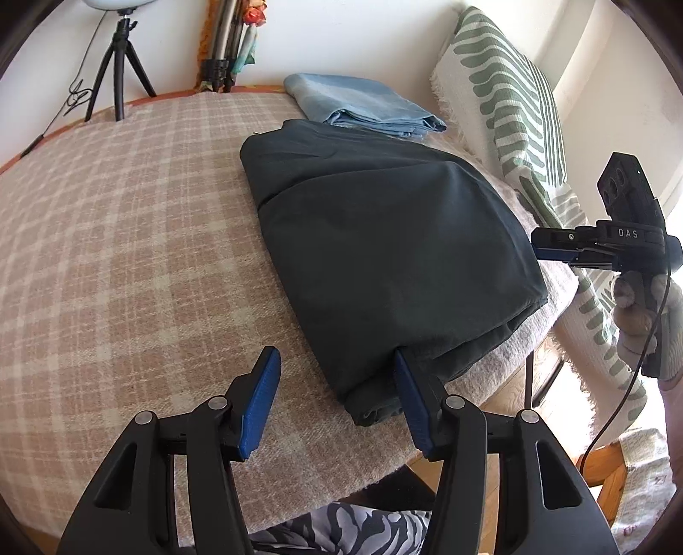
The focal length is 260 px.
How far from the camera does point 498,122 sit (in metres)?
0.467

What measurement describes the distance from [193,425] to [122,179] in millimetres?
255

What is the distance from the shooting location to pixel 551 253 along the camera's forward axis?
7.13 inches

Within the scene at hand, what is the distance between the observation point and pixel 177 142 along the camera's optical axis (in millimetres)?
235

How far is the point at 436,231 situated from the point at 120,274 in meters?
0.214

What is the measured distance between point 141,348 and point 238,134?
268 mm

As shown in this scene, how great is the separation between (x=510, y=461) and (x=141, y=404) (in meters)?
0.162

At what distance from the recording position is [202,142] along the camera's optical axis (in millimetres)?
245

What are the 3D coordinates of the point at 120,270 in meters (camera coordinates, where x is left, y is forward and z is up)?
(0.152, 0.134, 0.006)

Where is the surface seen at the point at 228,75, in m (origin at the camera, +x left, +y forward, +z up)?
(0.206, 0.348, 0.376)

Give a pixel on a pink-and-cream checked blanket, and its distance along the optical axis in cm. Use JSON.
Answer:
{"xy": [128, 256], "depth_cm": 14.2}

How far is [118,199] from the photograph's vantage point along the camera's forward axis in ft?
0.545

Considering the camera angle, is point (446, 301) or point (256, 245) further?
point (256, 245)

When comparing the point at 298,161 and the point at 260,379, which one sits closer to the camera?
the point at 260,379

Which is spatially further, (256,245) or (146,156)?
(146,156)

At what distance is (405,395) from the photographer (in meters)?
0.091

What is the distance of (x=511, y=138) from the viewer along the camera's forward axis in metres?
0.456

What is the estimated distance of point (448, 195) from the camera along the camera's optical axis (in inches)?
7.25
